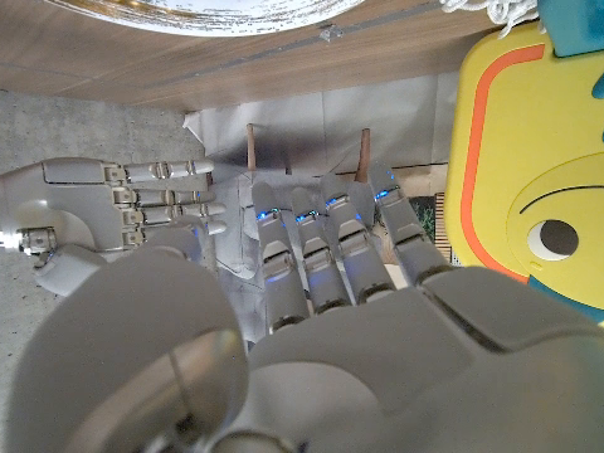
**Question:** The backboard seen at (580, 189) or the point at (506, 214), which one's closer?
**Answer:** The backboard seen at (580, 189).

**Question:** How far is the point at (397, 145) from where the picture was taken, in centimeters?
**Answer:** 58.0 centimeters.

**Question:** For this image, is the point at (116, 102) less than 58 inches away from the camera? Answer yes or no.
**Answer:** Yes.

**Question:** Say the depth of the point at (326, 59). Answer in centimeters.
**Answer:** 41.1 centimeters.

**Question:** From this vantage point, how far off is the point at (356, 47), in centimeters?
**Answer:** 37.0 centimeters.

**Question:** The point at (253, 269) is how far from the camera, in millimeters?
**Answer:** 862 millimeters.

